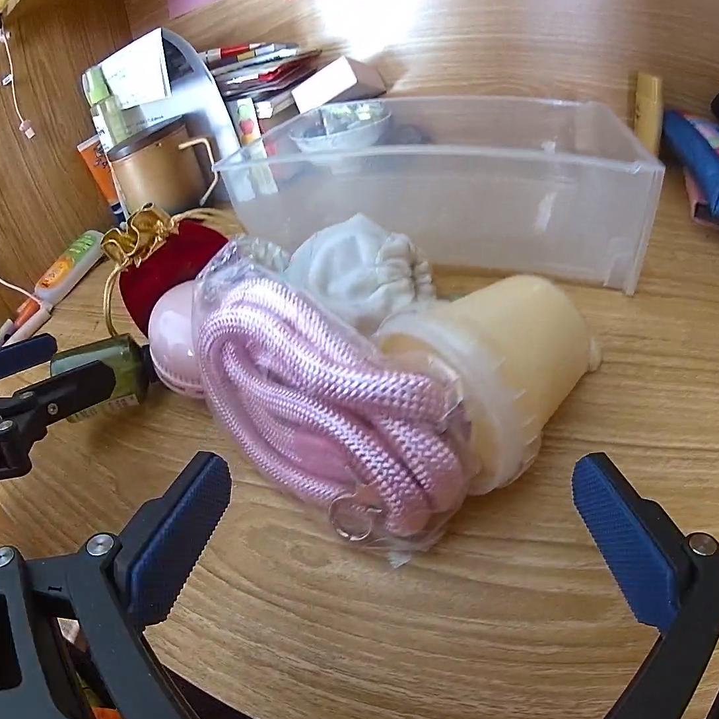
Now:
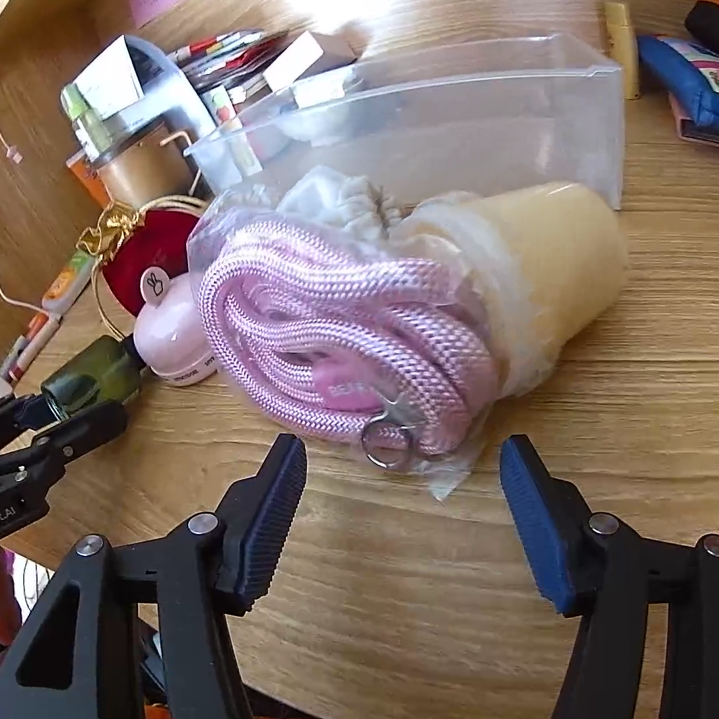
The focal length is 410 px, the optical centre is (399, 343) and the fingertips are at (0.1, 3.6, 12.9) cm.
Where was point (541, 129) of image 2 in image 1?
[573, 209]
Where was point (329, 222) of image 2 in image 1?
[359, 284]
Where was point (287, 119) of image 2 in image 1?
[313, 155]
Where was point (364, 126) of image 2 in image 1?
[386, 166]
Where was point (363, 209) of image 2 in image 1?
[399, 274]
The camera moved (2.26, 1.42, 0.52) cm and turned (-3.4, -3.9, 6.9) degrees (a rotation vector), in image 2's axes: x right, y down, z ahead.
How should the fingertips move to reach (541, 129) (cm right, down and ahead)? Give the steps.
Same point in image 1: (573, 209)
Lens distortion: large, but it has little effect on this depth
With the camera's turn undone = (573, 209) rotated by (3.4, 3.9, -6.9) degrees = (591, 154)
Disparity in x = 591 - 541 = 50 px
Pixels from centre = 591 - 399 = 192 px
Depth = (focal length * move right - pixels from centre * move ahead) / disparity = (410 * 2.26 - 192 * 0.52) / 50 = (926.6 - 99.84) / 50 = 826.76 / 50 = 16.5 cm
Right of the camera: about 6.7 cm
Down from the camera: about -10.0 cm
Offset = (right, down, depth) - fingertips = (6.7, -10.0, 16.5) - (0.1, 3.6, 12.9) = (6.6, -13.6, 3.6) cm
Is that point where the fingertips would close? no
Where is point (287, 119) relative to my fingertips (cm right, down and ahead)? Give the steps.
Same point in image 1: (313, 155)
Lens distortion: too large to triangulate
Depth: about 19.0 cm
Right of the camera: about -6.0 cm
Down from the camera: about -12.0 cm
Offset = (right, down, depth) - fingertips = (-6.0, -12.0, 19.0) - (0.1, 3.6, 12.9) = (-6.1, -15.6, 6.1) cm
Is that point where the fingertips would close? no
